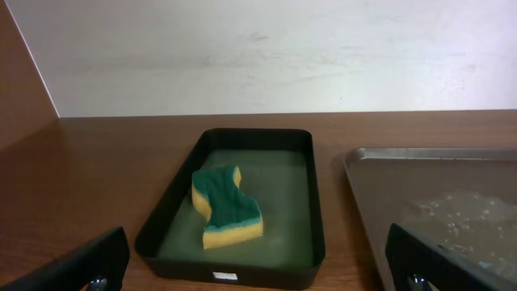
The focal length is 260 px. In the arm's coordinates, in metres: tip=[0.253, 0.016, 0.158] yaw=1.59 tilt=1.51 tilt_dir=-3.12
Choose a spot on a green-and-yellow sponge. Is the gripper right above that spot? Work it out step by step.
Green-and-yellow sponge: pixel (230, 211)
Spot straight below the gripper: below the picture
Offset right in the picture ≈ -0.038 m
Offset up in the picture ≈ 0.161 m
Picture right, in the arm's axes = (cos(yaw), sin(yaw)) = (cos(1.59), sin(1.59)) = (-0.019, 1.000)
Picture up, in the arm's axes = (-sin(yaw), cos(yaw)) = (-1.000, -0.019)
Move = offset right × picture right + offset up × picture up = -0.038 × (-0.019, 1.000) + 0.161 × (-1.000, -0.019) = (-0.160, -0.041) m
New position = tip + move = (0.253, 0.016) + (-0.160, -0.041) = (0.093, -0.025) m
Length of the move = √((-0.160)² + (-0.041)²) = 0.165 m
Lined up (within 0.02 m)? 0.165 ≥ 0.02, so no
